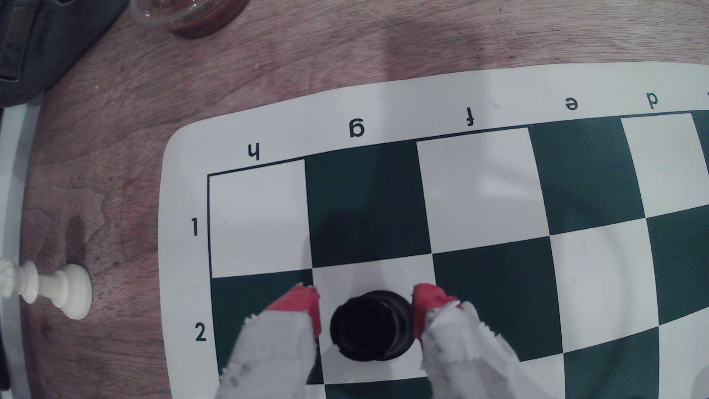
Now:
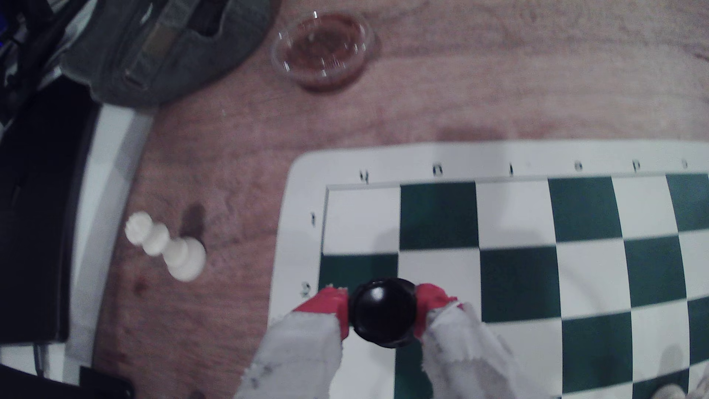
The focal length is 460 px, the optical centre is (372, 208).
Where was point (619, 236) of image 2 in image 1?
[640, 212]
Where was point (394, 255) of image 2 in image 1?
[307, 271]
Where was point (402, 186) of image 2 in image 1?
[307, 159]
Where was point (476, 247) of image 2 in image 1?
[427, 250]
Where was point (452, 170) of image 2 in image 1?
[379, 127]
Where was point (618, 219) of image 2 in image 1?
[636, 184]
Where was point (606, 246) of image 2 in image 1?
[622, 228]
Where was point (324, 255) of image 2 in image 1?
[214, 279]
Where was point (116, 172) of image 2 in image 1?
[14, 182]
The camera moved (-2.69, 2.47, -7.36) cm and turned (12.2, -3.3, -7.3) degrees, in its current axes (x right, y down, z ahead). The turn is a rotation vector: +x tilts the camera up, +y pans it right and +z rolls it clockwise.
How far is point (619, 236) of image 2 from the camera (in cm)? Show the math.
Same point in image 1: (640, 212)
Lens distortion: too large to triangulate
Estimated depth ~ 19.0 cm
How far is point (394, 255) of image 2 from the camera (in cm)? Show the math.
Same point in image 1: (307, 271)
Lens distortion: small
With the camera's turn undone = (307, 271) rotated by (-12.2, 3.3, 7.3) degrees = (317, 367)
Parallax in y = 367 - 255 = 112 px
Pixels from centre = 367 - 208 = 159 px
Depth = (focal length * move down - pixels from centre * move ahead) / parallax = (460 * 2.47 - 159 * (-7.36)) / 112 = (1136.2 - (-1170.24)) / 112 = 2306.44 / 112 = 20.6 cm
